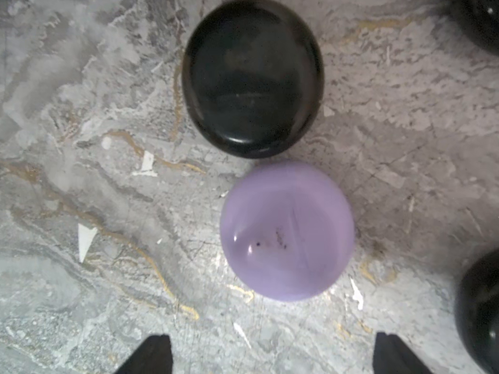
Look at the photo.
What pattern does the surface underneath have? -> It has a grey marbled pattern with brownish veins and pale flecks.
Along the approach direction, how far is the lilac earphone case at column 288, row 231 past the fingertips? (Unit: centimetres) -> 2.7
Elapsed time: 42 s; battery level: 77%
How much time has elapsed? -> 42 s
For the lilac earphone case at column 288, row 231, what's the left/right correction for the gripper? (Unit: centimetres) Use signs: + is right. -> 0.4
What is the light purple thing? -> It is a smooth, glossy, rounded object that looks like a small case.
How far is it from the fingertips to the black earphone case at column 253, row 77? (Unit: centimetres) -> 7.9
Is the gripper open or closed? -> The gripper is open.
